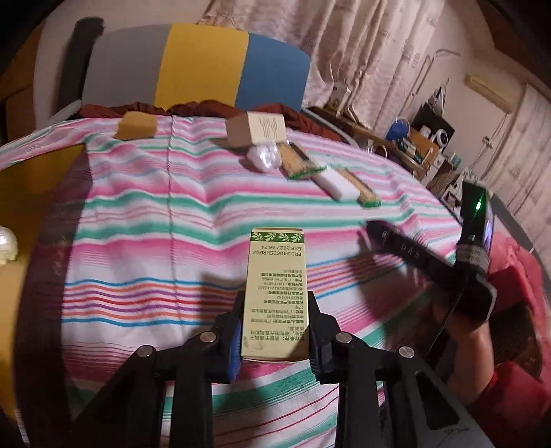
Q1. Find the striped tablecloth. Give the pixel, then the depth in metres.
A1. 145,214, 0.165 m

